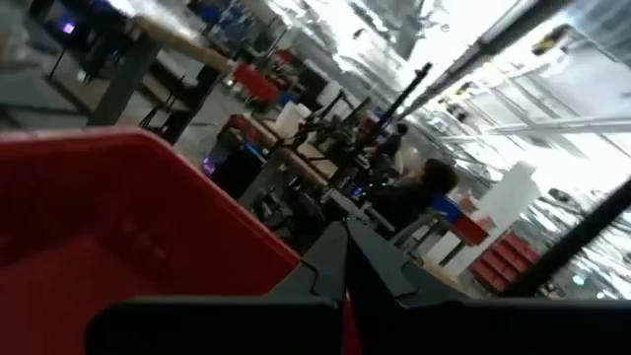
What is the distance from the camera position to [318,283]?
0.207 feet

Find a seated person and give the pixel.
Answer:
(424, 187)

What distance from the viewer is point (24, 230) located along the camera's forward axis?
15.10 inches

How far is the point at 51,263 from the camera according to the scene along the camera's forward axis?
426 millimetres

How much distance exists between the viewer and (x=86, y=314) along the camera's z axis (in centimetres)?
40.7

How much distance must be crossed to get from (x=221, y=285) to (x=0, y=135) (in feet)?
1.055

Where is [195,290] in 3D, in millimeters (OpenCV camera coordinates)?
(-194, 173, 503)

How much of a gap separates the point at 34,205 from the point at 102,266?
142 mm

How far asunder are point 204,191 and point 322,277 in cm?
45.3

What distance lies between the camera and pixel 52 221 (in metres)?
0.417

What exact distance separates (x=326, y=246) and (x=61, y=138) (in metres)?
0.413

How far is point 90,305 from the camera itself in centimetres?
41.8

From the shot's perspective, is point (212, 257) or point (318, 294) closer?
point (318, 294)

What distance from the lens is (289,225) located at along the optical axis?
24.12 inches

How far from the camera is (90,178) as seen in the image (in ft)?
1.424

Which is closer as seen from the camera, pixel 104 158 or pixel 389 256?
pixel 389 256

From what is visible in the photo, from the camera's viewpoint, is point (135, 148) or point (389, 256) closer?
point (389, 256)

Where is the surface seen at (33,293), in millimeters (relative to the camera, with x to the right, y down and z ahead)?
(-346, 136, 384)
